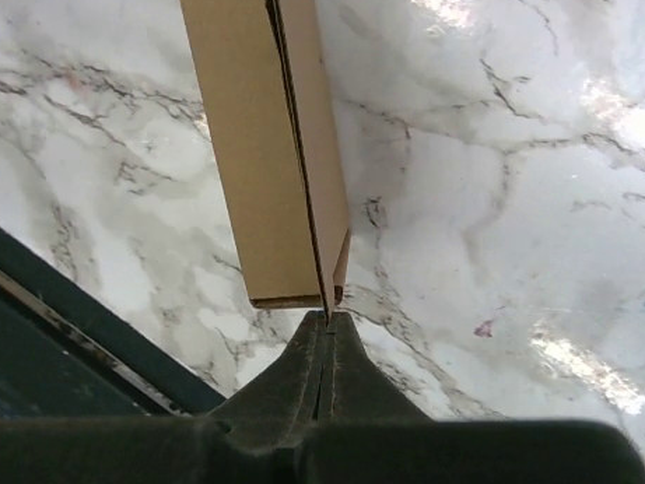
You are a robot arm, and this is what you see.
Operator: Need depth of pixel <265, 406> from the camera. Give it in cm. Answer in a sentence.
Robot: It's roughly 8.4 centimeters from the lens.
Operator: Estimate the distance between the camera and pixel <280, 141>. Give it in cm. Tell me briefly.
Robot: 14.5 centimeters.
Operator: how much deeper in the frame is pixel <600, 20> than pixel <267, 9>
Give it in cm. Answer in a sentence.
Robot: The gap is 5.8 centimeters.
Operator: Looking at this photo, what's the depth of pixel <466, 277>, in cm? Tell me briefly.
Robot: Close to 22.9 centimeters.
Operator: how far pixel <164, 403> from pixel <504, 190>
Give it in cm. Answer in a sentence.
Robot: It comes to 20.3 centimeters.
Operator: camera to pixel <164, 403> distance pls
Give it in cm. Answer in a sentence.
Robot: Pixel <164, 403> sits about 29.3 centimeters away.
